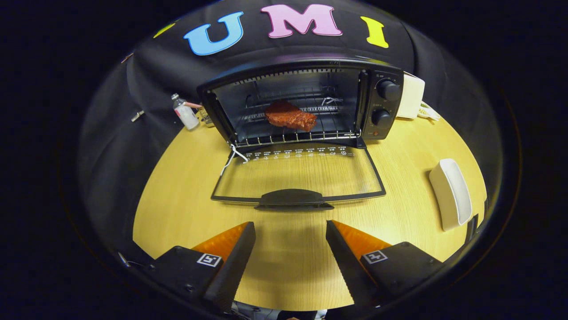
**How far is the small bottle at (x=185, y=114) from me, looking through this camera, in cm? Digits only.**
38.9

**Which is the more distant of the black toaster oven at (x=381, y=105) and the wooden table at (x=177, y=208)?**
wooden table

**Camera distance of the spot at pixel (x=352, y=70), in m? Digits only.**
0.140

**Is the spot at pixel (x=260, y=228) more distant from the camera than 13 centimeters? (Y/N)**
Y.

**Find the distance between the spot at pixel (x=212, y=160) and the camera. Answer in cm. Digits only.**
33.5

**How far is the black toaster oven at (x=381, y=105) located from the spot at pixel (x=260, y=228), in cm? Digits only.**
29.9

